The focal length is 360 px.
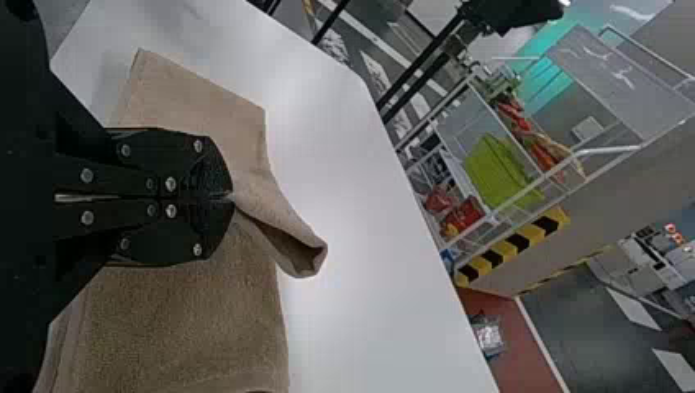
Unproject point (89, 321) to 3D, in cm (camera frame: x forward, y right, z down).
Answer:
(23.2, -17.3, 8.4)

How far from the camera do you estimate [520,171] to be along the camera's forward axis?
63.54 inches

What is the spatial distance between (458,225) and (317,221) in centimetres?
140.7

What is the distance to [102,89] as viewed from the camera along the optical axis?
38.0 centimetres

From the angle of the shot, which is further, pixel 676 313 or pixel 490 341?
pixel 676 313

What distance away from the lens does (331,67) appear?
915mm

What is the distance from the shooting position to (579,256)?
245.0cm

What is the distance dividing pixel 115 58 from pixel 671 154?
2.31 meters

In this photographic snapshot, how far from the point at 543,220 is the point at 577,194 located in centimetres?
22.7

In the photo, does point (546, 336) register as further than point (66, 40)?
Yes

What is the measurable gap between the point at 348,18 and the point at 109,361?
20.394 feet

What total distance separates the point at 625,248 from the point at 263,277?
7910mm

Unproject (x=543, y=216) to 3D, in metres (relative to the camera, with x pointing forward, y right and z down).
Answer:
(2.029, 1.092, 0.126)

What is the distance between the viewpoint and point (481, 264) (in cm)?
228.5

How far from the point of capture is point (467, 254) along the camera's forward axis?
1830 mm

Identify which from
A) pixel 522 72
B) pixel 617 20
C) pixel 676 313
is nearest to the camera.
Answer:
pixel 522 72

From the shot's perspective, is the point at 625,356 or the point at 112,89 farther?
the point at 625,356

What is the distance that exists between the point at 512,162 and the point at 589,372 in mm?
2439

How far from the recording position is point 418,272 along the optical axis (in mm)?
568

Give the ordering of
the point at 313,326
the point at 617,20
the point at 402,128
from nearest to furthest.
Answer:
the point at 313,326 → the point at 617,20 → the point at 402,128

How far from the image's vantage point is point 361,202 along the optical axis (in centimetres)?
58.8

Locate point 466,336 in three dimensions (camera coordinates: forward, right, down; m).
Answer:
(0.542, 0.174, 0.217)

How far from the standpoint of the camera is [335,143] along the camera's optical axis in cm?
66.1
